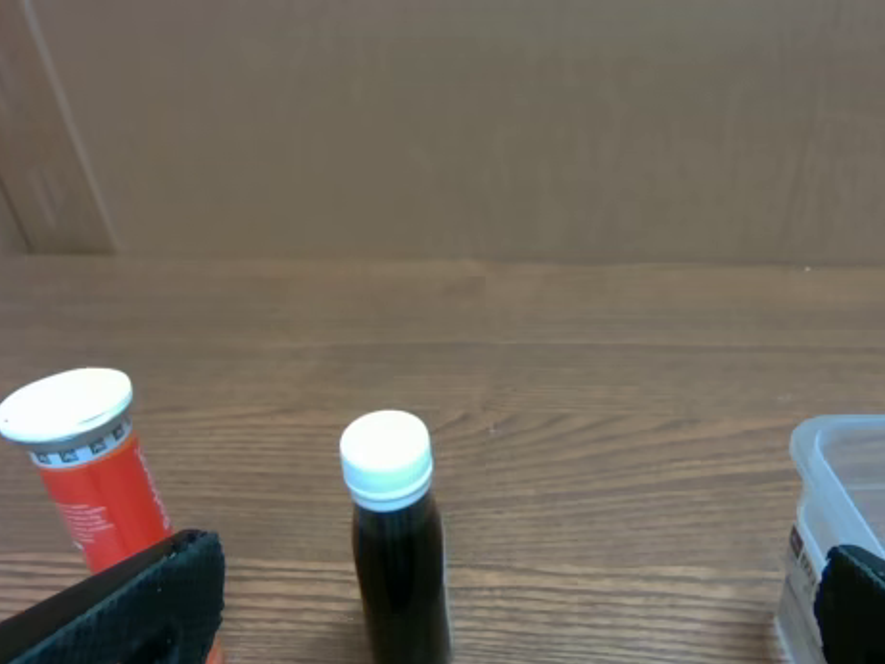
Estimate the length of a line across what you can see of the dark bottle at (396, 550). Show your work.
Real size ~ 3.0 cm
Endpoints: (356, 556), (443, 544)
Apparent size = sqrt((443 - 356)**2 + (556 - 544)**2) = 88 px
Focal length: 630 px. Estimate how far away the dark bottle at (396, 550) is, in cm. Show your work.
Depth = focal length * real size / apparent size = 630 * 3.0 / 88 = 21.5 cm
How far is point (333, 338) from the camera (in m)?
0.48
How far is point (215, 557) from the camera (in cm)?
9.5
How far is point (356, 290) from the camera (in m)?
0.56
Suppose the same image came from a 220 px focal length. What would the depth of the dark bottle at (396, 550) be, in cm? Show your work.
Depth = focal length * real size / apparent size = 220 * 3.0 / 88 = 7.5 cm
